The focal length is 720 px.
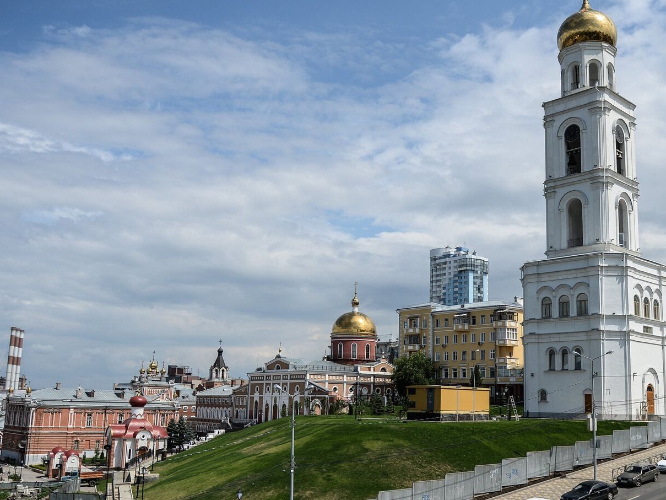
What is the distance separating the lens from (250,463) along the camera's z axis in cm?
5058

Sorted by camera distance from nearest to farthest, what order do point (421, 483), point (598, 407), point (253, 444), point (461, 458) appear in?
point (421, 483), point (461, 458), point (598, 407), point (253, 444)

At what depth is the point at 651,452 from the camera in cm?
4511

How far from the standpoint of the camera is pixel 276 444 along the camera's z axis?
56698mm

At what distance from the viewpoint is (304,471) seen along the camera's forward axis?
40.0 meters

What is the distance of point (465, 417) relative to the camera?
52.7 metres

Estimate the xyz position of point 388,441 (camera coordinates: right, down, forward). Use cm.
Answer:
(345, 1177, 4390)

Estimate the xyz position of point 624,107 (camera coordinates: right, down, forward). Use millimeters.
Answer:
(25130, -12273, 60163)

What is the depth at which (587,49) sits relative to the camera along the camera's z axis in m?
59.7

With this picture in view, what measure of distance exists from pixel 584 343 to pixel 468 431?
46.9 ft

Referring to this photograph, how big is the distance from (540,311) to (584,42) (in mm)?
23202

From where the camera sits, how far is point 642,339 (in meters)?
54.7

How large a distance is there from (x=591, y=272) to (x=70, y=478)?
50224mm

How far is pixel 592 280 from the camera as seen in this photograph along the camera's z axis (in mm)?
54551

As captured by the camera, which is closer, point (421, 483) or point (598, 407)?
point (421, 483)

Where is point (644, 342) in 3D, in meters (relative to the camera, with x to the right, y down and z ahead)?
(24.67, 7.29, 54.95)

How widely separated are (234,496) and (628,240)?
37420 millimetres

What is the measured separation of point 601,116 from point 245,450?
40.5 metres

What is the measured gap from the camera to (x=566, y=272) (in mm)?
56380

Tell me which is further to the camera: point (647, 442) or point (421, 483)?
point (647, 442)

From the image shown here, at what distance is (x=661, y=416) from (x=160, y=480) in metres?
40.1

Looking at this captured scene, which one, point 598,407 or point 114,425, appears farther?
point 114,425

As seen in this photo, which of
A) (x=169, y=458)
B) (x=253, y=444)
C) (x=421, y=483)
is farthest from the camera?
(x=169, y=458)
